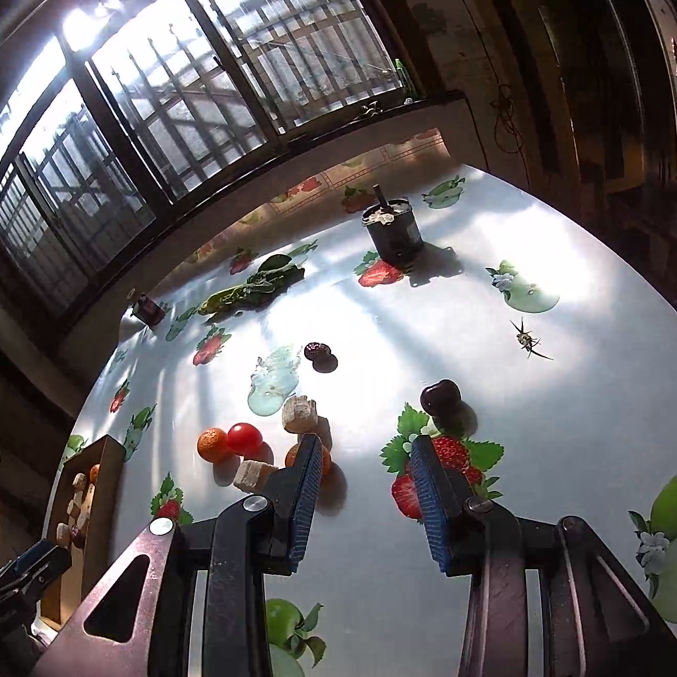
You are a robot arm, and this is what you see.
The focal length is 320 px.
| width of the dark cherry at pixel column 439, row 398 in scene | 1.0 inches |
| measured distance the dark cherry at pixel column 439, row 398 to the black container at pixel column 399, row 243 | 8.5 inches |
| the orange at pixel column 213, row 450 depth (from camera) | 10.0 inches |
